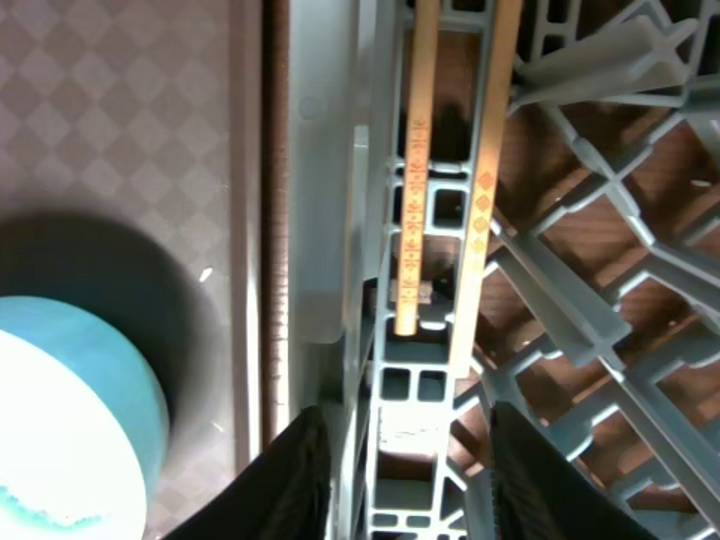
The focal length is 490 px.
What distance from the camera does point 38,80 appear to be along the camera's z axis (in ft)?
0.595

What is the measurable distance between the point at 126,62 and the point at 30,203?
0.067 meters

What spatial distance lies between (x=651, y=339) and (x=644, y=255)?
38 millimetres

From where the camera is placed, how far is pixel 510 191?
180mm

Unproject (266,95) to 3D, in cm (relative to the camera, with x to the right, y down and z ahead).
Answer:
(-3.3, -6.3, 17.7)

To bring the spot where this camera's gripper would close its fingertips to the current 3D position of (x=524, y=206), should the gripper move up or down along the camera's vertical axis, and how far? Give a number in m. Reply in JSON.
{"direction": "up", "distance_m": 0.059}

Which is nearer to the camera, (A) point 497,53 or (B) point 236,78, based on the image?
(A) point 497,53

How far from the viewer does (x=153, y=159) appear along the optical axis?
186 mm

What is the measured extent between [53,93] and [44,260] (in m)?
0.064

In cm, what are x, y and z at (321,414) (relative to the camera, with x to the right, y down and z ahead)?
(-0.7, 2.7, 9.1)

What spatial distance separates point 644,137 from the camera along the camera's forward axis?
16.2 centimetres

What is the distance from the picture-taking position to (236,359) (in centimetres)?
20.6

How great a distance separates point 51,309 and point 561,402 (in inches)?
8.03

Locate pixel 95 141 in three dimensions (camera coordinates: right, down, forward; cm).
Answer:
(-9.7, -4.7, 18.6)

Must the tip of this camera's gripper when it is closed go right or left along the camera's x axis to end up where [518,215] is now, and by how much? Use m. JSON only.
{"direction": "right", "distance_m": 0.053}

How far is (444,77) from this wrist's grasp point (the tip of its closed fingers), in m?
0.118

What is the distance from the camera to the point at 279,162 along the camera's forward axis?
183 mm

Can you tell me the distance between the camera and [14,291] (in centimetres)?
20.5

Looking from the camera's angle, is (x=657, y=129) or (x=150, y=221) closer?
(x=657, y=129)

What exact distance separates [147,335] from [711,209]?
0.226 m

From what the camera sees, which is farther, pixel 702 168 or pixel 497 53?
pixel 702 168

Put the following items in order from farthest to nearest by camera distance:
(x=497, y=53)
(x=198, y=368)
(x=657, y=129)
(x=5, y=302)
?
(x=198, y=368) → (x=5, y=302) → (x=657, y=129) → (x=497, y=53)

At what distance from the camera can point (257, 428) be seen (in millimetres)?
213

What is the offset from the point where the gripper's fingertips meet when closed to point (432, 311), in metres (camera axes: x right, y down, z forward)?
(0.018, -0.020, 0.072)

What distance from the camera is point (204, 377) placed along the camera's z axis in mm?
210

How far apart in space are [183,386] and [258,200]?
0.287 ft

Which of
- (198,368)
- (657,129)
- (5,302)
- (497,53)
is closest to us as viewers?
(497,53)
